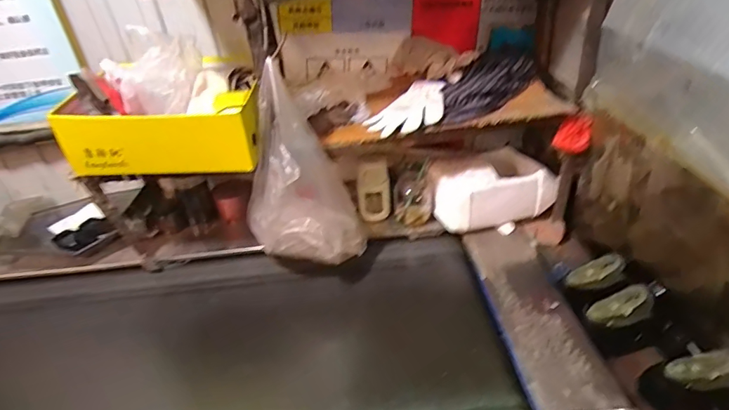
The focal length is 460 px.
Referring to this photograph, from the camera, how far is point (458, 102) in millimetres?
897

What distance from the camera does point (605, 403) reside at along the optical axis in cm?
66.4

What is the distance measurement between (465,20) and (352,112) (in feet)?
1.161

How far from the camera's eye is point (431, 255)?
3.328 ft

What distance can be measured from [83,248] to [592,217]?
1.132m

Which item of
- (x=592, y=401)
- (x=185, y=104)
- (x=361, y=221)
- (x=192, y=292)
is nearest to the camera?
(x=592, y=401)

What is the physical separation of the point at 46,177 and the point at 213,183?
0.413 m

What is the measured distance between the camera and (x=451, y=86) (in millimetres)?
948

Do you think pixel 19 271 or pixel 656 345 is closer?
pixel 656 345

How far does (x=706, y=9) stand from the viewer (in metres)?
0.606

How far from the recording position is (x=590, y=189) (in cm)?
96.0

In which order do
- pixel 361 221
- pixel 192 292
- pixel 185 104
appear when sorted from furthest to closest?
pixel 361 221 → pixel 192 292 → pixel 185 104

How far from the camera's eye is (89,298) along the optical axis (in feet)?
3.256

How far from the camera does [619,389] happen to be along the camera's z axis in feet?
2.283

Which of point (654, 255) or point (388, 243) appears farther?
point (388, 243)

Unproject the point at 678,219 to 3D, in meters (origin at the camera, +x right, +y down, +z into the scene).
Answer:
(0.524, 0.024, 0.763)

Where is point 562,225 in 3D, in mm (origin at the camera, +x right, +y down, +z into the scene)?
(462, 48, 1066)

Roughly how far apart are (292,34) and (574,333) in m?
0.842

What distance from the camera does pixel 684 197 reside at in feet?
2.457

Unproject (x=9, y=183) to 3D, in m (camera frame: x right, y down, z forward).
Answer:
(-0.897, -0.054, 1.157)

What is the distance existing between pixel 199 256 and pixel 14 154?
51.6cm

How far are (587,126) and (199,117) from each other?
2.325 ft

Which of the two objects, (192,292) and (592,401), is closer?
(592,401)
